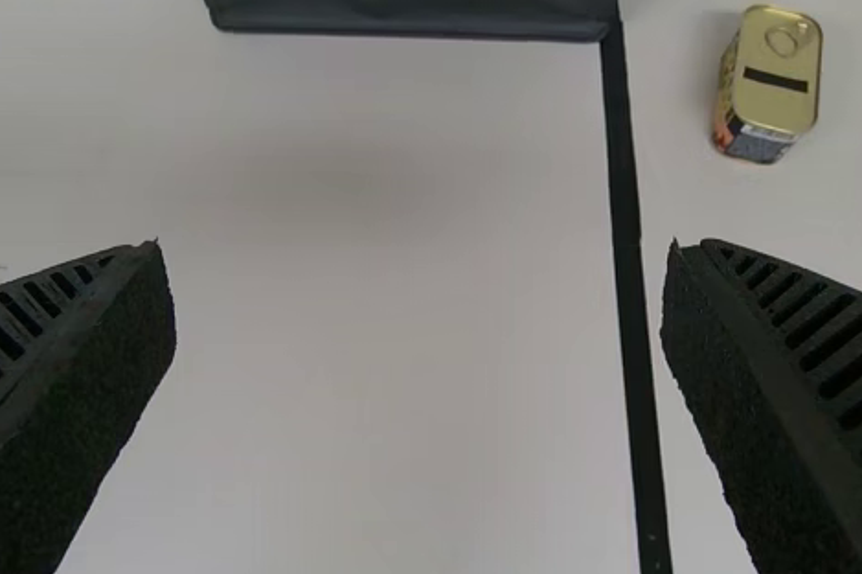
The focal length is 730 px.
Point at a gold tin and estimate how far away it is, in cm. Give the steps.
Location: (769, 80)
Edge pixels: (760, 163), (779, 9)
Size in the image = √((779 − 760)² + (163 − 9)²) = 155 px
Real size ≈ 10.6 cm
Distance from the camera = focal length × real size / size in the image = 730 × 10.6 / 155 = 49.9 cm
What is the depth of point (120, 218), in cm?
47.3
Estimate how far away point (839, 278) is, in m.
0.469
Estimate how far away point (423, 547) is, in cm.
39.6
